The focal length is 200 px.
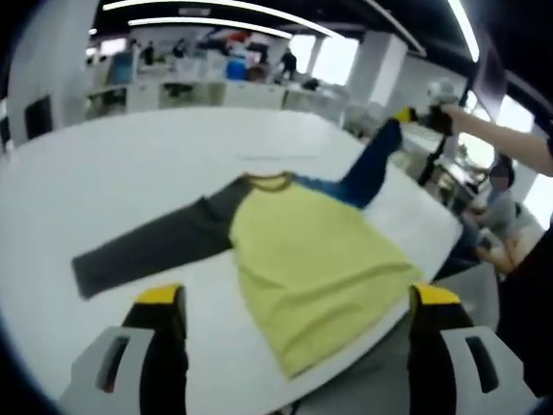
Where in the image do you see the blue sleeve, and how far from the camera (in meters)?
[364, 168], 0.512 meters

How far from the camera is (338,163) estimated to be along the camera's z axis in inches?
29.11

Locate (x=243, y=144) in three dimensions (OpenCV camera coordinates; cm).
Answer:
(-11.8, -21.5, 68.2)

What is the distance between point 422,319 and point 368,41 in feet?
16.655

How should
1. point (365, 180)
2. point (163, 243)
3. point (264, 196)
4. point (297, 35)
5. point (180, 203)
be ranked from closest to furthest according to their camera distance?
point (163, 243)
point (180, 203)
point (264, 196)
point (365, 180)
point (297, 35)

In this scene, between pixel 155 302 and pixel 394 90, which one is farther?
pixel 394 90

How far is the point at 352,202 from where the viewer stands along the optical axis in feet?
1.779

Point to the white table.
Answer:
[95, 179]

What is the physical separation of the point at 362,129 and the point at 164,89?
4219 millimetres

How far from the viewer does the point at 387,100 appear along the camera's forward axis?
3.770 metres

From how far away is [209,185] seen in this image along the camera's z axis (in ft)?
1.554

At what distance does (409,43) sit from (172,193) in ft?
17.993

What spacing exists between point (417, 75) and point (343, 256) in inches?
207.11

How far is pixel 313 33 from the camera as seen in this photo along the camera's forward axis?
4325 mm

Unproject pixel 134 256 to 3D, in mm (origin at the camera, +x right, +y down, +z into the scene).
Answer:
(-245, 84, 281)

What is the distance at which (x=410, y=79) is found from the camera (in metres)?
3.352

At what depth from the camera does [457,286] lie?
28.5 cm

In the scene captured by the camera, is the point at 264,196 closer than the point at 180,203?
No

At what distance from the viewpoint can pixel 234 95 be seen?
213.0 cm
